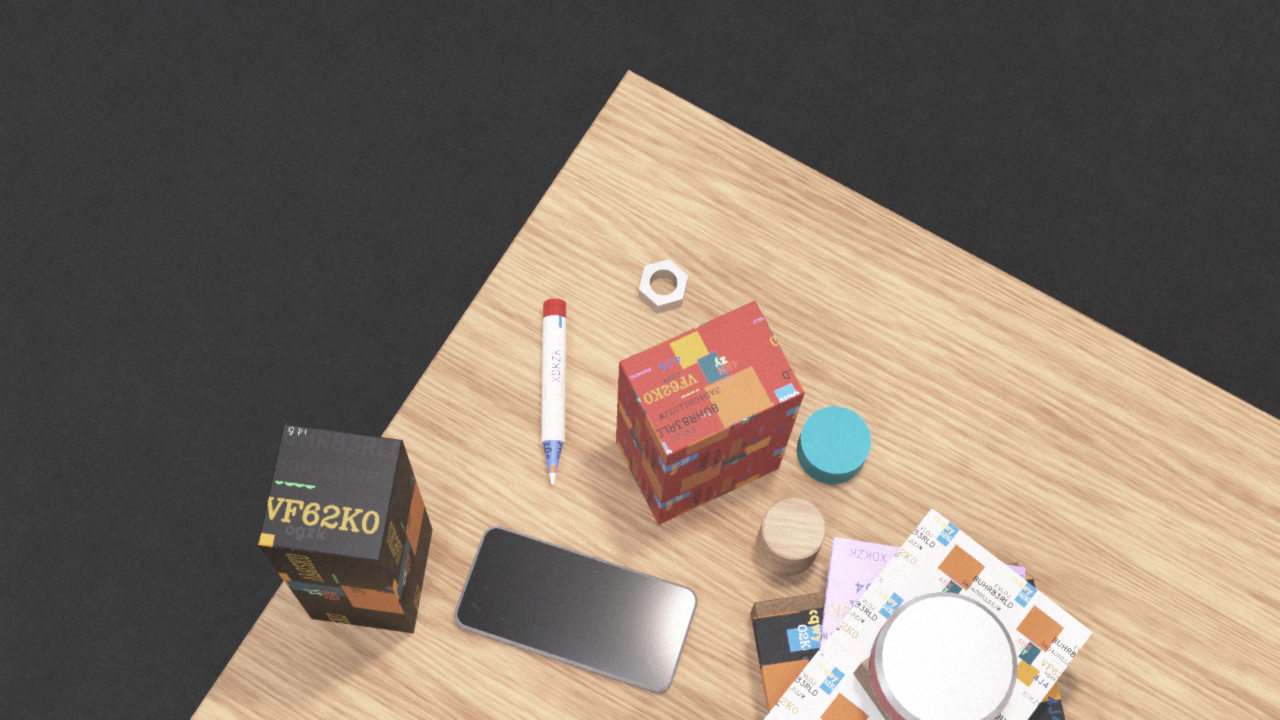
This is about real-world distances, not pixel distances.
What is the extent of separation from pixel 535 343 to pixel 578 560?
0.165 m

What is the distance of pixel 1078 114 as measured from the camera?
2251 millimetres

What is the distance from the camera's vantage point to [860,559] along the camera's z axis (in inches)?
47.11

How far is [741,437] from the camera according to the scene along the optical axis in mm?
1146

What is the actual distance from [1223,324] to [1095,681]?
1.040m

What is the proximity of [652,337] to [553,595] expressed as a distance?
203 millimetres

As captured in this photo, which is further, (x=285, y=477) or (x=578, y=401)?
(x=578, y=401)

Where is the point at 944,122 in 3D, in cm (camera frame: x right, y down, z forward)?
(37.7, -29.4, 224.3)

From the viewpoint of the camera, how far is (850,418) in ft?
4.141

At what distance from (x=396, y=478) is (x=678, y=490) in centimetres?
21.9

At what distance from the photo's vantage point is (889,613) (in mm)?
1159

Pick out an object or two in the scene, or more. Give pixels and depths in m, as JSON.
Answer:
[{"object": "can", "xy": [943, 660], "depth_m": 1.075}, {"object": "box", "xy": [706, 411], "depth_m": 1.112}]

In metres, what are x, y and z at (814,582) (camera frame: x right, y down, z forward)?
(0.120, 0.153, 1.250)

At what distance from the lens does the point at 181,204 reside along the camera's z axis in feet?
7.156

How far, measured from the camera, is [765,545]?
1214 millimetres

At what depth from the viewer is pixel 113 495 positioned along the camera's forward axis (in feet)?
6.750

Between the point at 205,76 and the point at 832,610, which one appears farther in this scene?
the point at 205,76

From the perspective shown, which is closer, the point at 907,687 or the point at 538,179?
the point at 907,687
